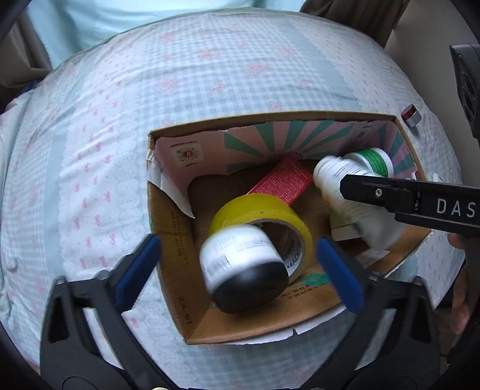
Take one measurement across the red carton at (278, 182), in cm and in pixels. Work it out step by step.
True size ≈ 4.0 cm
Opposite edges: (269, 173), (296, 199)
Size in the image = √((296 − 269)² + (199 − 173)²) = 37 px
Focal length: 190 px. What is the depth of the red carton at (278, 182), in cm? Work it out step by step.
Distance from the camera = focal length × true size ÷ size in the image = 190 × 4.0 ÷ 37 = 20.5 cm
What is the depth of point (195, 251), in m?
0.187
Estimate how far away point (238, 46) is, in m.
0.326
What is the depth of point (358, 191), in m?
0.111
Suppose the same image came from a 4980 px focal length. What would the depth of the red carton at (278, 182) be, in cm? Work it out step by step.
Distance from the camera = focal length × true size ÷ size in the image = 4980 × 4.0 ÷ 37 = 538.4 cm
